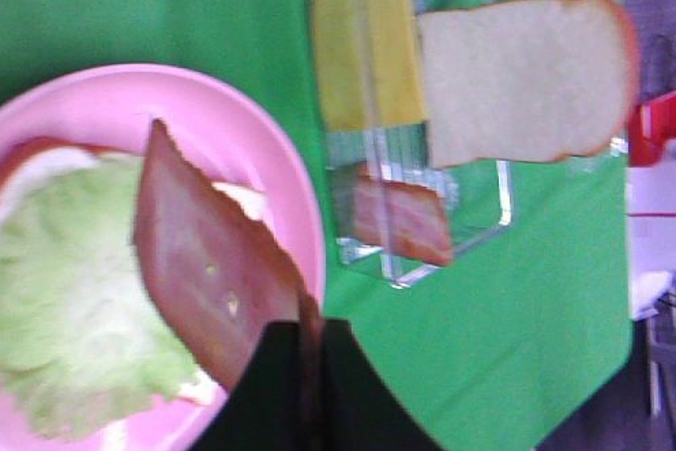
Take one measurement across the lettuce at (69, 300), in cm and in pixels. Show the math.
Real size ≈ 11.8 cm
Edge pixels: (25, 160), (109, 423)
Apparent size = √((109 - 25)² + (423 - 160)²) = 276 px
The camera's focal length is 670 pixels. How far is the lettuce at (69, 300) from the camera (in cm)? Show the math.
Distance from the camera = focal length × real size / apparent size = 670 × 11.8 / 276 = 28.6 cm
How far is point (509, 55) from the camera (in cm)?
42.3
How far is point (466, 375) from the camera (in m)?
0.52
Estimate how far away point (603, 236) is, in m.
0.68
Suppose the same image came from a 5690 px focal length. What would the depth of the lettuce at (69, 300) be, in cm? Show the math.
Distance from the camera = focal length × real size / apparent size = 5690 × 11.8 / 276 = 243.3 cm
